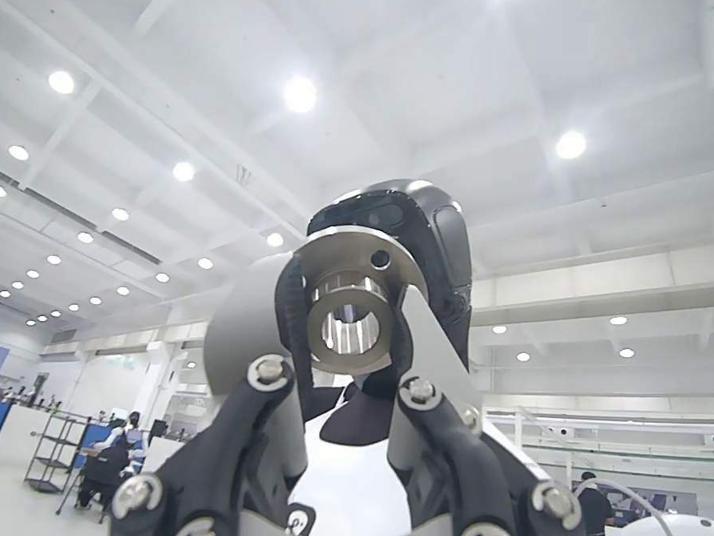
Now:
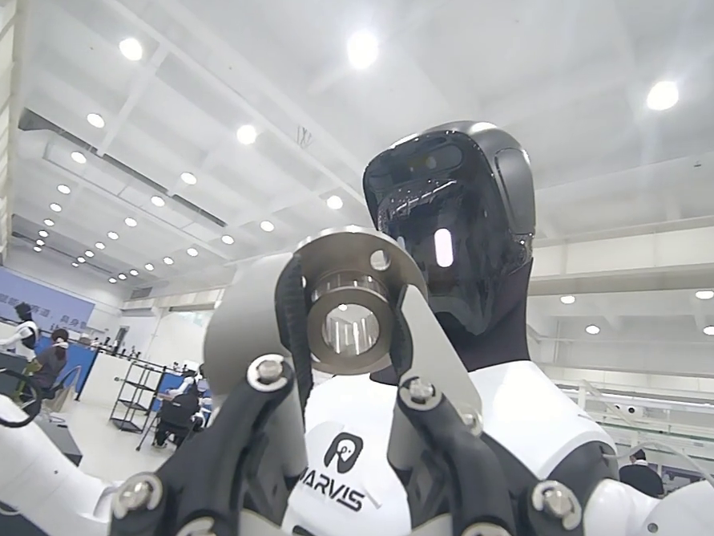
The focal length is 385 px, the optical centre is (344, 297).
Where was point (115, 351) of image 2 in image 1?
[32, 402]
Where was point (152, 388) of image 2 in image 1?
[75, 442]
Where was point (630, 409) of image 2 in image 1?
[562, 431]
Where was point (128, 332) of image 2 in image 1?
[47, 380]
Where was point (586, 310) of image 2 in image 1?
[516, 338]
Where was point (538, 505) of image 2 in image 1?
on the gripper
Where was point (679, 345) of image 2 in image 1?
[600, 368]
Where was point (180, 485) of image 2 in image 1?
on the gripper
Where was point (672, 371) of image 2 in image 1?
[596, 392]
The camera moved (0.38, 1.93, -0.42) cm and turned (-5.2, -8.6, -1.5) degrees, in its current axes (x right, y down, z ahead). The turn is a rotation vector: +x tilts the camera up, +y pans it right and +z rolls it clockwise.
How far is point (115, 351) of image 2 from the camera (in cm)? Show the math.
Match in image 1: (32, 402)
Lens distortion: too large to triangulate
Depth by eye ~ 651.8 cm
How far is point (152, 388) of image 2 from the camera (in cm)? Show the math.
Match in image 1: (75, 442)
Lens distortion: too large to triangulate
Depth by eye ~ 616.6 cm
